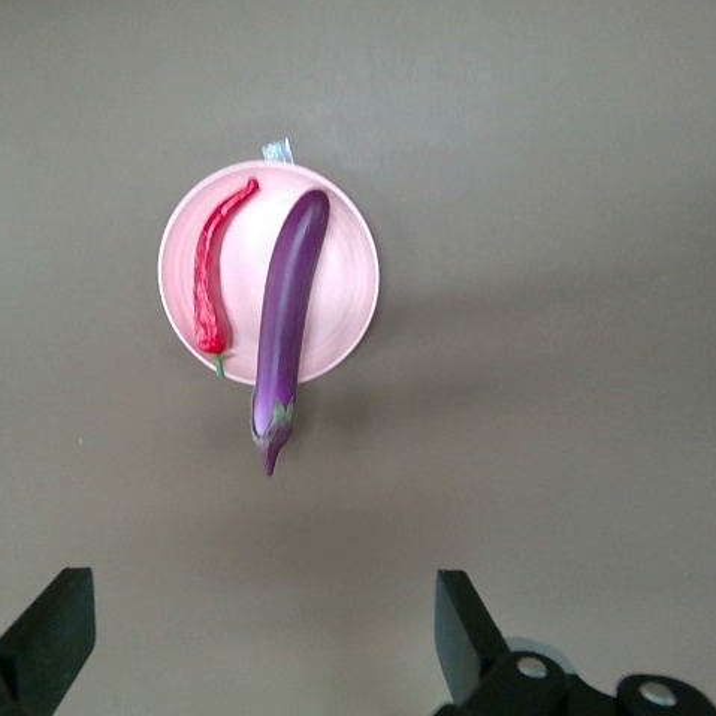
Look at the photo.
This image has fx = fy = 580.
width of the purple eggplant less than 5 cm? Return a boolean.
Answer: True
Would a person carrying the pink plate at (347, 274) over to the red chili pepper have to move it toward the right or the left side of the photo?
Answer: Left
